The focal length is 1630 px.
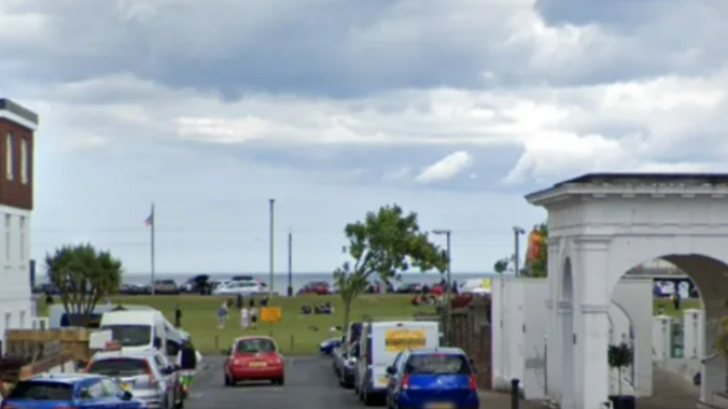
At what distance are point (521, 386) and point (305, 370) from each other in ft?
69.8

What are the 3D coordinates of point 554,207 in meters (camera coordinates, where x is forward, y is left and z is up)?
(36.53, -4.26, -0.06)

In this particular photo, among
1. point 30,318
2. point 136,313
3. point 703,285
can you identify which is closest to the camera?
point 703,285

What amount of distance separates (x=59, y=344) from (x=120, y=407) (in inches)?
799

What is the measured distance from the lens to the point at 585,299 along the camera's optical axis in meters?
33.2

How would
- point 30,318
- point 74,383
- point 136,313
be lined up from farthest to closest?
point 30,318 → point 136,313 → point 74,383

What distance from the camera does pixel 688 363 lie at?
48043mm

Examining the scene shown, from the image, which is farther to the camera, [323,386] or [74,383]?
[323,386]

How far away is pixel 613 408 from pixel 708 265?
15.5ft

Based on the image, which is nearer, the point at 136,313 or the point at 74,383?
the point at 74,383

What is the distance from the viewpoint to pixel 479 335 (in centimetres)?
5036

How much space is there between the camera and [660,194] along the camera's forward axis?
3297 cm

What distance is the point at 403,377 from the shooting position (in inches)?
1372

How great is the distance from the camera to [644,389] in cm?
4260

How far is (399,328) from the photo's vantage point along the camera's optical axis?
41577mm

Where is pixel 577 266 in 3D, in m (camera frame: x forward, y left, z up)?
(33.81, -4.44, -1.29)

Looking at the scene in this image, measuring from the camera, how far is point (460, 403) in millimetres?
34260

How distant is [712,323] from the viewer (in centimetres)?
3727

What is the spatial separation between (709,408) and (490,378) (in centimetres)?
1051

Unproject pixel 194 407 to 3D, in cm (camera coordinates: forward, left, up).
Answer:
(4306, 449, -537)

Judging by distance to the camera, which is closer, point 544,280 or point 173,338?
point 544,280

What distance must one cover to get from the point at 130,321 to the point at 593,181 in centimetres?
2065

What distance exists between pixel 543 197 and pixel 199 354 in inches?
1489
